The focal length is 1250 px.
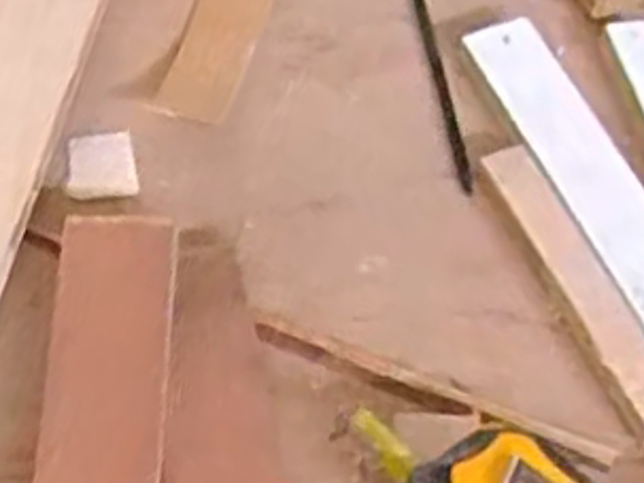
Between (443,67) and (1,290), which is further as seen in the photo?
(443,67)

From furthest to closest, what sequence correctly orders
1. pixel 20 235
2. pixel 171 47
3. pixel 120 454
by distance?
pixel 171 47 > pixel 20 235 > pixel 120 454

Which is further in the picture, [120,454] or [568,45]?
[568,45]

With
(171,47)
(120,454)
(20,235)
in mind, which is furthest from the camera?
(171,47)

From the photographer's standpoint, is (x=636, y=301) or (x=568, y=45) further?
(x=568, y=45)

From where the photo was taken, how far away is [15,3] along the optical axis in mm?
777

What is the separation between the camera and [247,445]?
625 mm

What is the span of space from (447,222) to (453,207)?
0.037ft

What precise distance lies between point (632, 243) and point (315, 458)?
0.734 ft

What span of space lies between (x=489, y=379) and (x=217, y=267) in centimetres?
15.6

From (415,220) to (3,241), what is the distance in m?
0.227

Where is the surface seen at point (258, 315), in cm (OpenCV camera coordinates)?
(-3.4, 3.9, 66.6)

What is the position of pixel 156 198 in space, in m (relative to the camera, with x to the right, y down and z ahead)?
(-0.093, -0.024, 0.705)

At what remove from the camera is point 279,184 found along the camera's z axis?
71.3 cm

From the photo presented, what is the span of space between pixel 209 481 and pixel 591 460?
0.641 feet

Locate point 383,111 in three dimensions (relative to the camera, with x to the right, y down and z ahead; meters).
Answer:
(0.038, -0.079, 0.765)

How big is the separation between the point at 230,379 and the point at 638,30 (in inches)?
14.12

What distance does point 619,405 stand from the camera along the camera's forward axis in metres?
0.648

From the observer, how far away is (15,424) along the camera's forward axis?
62.4cm

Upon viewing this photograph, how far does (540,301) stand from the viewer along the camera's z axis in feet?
2.266

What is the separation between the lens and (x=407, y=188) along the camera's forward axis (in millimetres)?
724

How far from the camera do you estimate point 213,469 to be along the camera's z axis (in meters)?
0.617

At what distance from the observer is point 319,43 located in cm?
79.5
